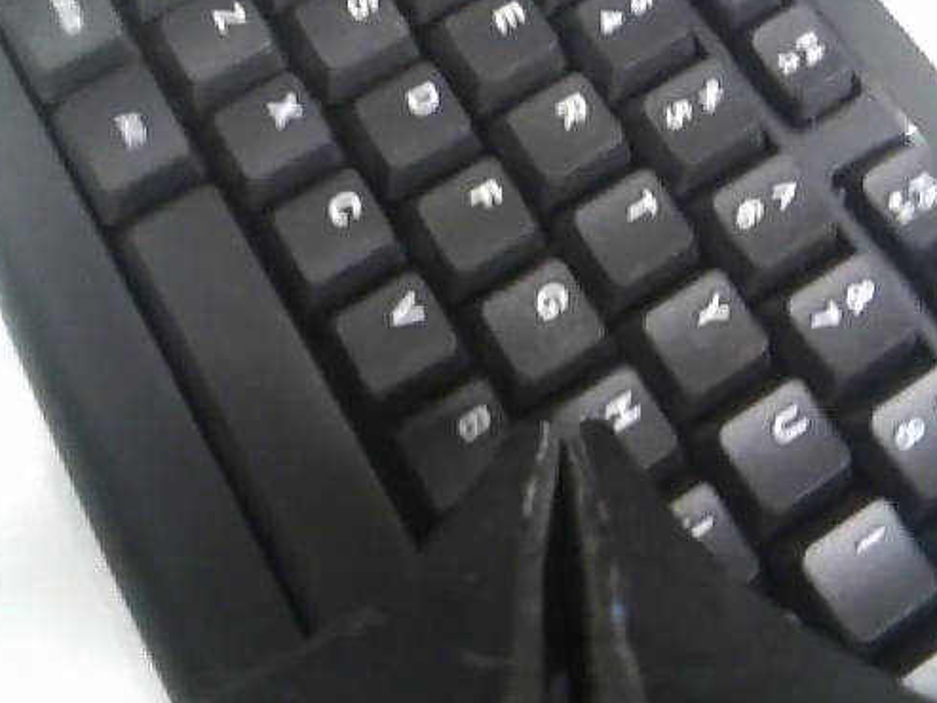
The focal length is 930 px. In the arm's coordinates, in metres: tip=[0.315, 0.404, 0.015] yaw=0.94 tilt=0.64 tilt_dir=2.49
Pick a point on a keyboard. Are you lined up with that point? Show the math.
Keyboard: at (356, 162)
Where the gripper would land if it went straight down: (558, 539)
Offset right in the image ≈ -0.031 m
Offset up in the image ≈ 0.056 m
Image right, in the arm's axes = (cos(yaw), sin(yaw)) = (cos(0.94), sin(0.94)) = (0.590, 0.808)
Image up, in the arm's axes = (-sin(yaw), cos(yaw)) = (-0.808, 0.590)
Move = offset right × image right + offset up × image up = -0.031 × (0.590, 0.808) + 0.056 × (-0.808, 0.590) = (-0.064, 0.008) m
Target = tip + move = (0.315, 0.404) + (-0.064, 0.008) = (0.251, 0.412) m
Length of the move = √((-0.064)² + 0.008²) = 0.064 m
Lined up (within 0.02 m)? 0.064 ≥ 0.02, so no
